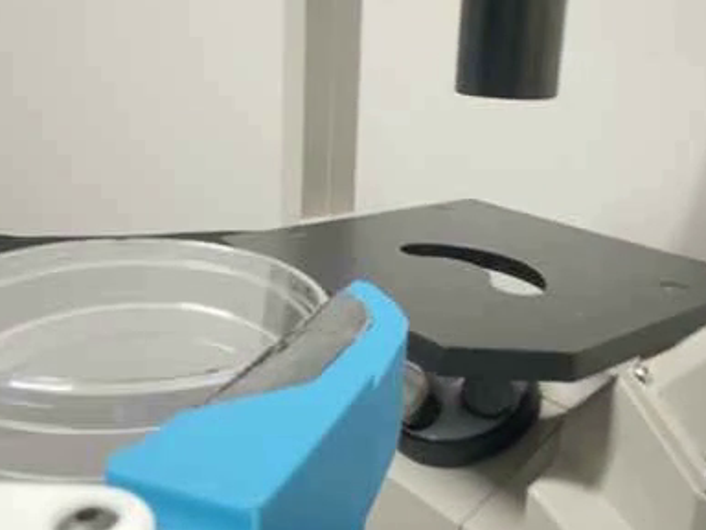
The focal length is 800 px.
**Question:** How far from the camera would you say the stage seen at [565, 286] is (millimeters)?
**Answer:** Around 343 millimeters.

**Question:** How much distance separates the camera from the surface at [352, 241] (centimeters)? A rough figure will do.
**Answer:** Around 40 centimeters.

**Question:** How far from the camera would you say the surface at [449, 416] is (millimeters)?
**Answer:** About 360 millimeters from the camera.

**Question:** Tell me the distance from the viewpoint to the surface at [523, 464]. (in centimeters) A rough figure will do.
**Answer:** 35 centimeters or so.

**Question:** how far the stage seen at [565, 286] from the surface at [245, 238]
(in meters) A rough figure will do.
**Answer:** Around 0.16 meters.

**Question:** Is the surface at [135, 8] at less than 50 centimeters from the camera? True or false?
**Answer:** false

